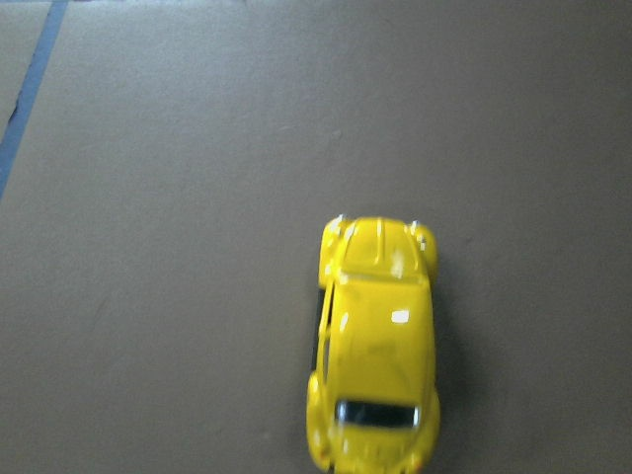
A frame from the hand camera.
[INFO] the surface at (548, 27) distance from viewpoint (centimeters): 27.2
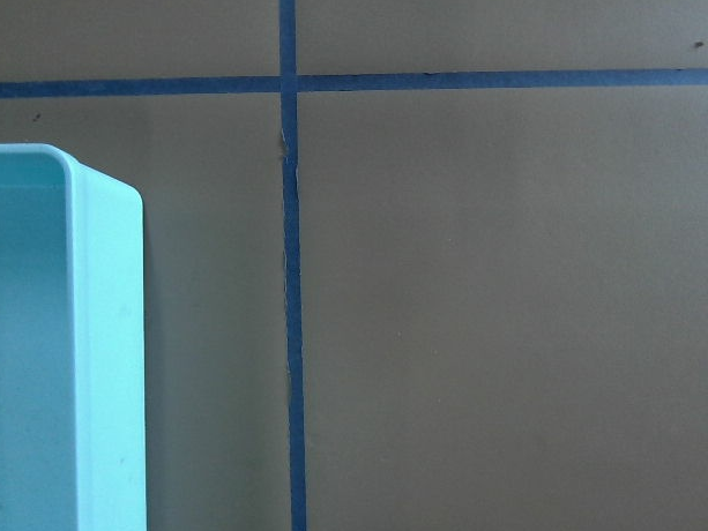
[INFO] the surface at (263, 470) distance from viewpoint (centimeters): 35.3
